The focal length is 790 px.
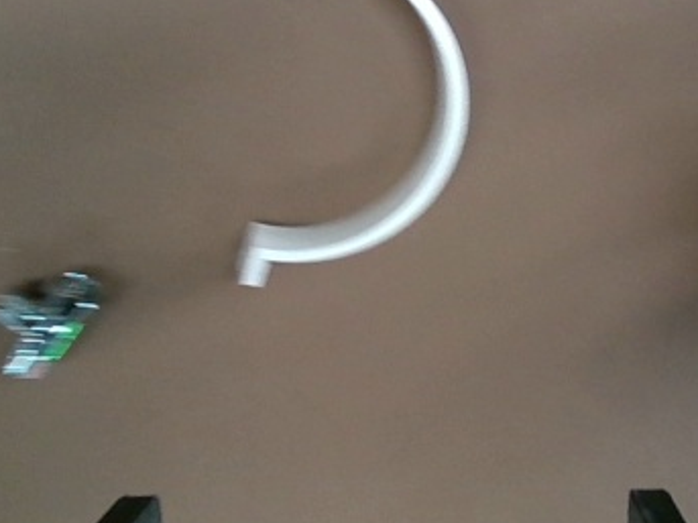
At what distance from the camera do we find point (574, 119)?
0.41 metres

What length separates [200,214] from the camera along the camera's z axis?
41.4cm

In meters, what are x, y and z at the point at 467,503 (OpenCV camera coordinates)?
(0.079, 0.159, 0.524)

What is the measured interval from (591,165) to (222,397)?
24.6 cm

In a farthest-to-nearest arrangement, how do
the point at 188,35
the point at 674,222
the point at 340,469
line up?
1. the point at 340,469
2. the point at 674,222
3. the point at 188,35

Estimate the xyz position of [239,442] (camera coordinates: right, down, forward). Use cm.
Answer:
(-6.3, 10.5, 48.0)

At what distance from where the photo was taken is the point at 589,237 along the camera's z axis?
44.4 cm

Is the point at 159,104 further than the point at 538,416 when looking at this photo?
No

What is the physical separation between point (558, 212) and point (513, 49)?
9.8 cm

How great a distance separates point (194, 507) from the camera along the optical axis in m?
0.50

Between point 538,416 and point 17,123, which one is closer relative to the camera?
point 17,123

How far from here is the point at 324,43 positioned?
1.248ft

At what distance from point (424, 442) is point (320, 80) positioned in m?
0.24

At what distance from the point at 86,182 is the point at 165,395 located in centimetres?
13.1

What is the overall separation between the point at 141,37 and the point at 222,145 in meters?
0.06

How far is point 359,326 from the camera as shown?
45.4 cm

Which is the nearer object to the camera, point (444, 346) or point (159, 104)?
point (159, 104)

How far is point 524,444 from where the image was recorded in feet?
1.67

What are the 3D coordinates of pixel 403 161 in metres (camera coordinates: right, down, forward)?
(0.029, -0.052, 0.411)

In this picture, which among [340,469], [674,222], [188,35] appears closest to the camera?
[188,35]

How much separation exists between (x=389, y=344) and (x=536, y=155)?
13.8 cm

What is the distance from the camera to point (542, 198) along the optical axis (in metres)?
0.43

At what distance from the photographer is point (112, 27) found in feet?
1.21
